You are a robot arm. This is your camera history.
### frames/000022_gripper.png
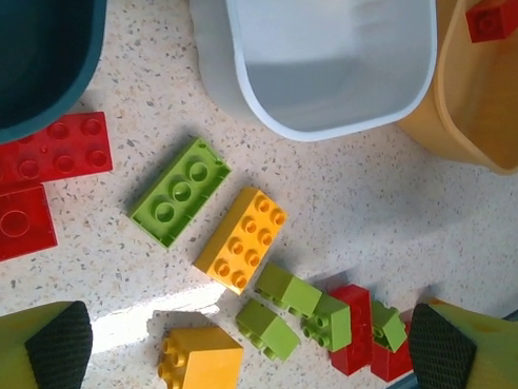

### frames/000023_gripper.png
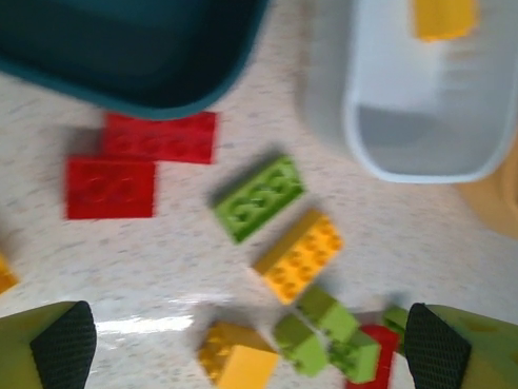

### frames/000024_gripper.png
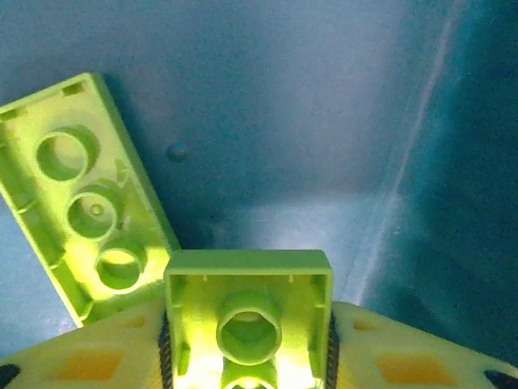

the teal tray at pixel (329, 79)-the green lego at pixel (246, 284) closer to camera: The green lego.
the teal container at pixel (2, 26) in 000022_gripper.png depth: 18.9 cm.
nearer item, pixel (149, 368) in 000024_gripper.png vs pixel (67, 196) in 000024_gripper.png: Pixel (149, 368) in 000024_gripper.png.
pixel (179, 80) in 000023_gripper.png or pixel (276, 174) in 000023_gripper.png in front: Pixel (179, 80) in 000023_gripper.png.
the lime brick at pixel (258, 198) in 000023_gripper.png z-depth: 27.8 cm.
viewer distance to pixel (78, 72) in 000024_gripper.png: 10.0 cm.
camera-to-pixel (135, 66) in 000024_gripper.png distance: 10.1 cm.
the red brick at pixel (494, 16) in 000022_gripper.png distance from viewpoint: 37.9 cm.
